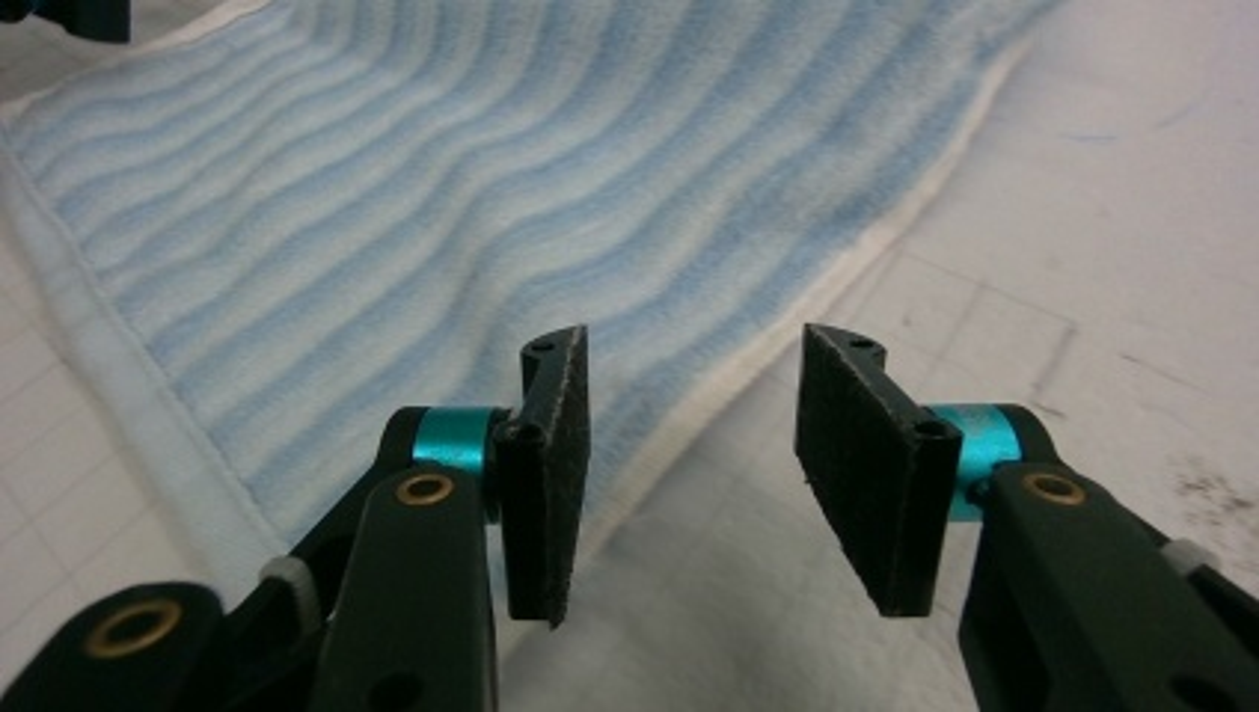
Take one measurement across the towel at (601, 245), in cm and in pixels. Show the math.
Actual span ≈ 22.7 cm
Opposite edges: (67, 330), (930, 194)
Span in pixels = √((930 − 67)² + (330 − 194)²) = 874 px
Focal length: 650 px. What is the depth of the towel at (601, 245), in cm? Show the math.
Depth = focal length × actual span / span in pixels = 650 × 22.7 / 874 = 16.9 cm
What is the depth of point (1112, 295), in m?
0.14
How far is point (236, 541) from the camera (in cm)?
12.9
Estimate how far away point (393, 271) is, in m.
0.17
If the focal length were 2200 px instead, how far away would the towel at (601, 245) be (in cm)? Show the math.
Depth = focal length × actual span / span in pixels = 2200 × 22.7 / 874 = 57.1 cm
